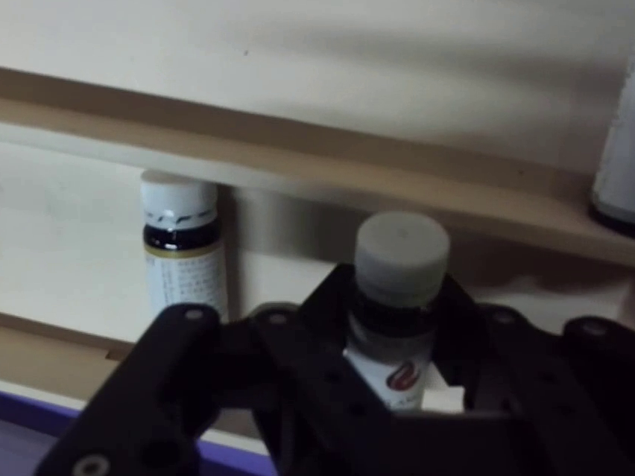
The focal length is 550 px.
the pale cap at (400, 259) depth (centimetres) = 12.7
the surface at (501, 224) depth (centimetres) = 14.2
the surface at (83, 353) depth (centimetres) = 19.5
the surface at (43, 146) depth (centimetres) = 14.3
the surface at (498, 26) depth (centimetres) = 14.0
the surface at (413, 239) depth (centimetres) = 13.1
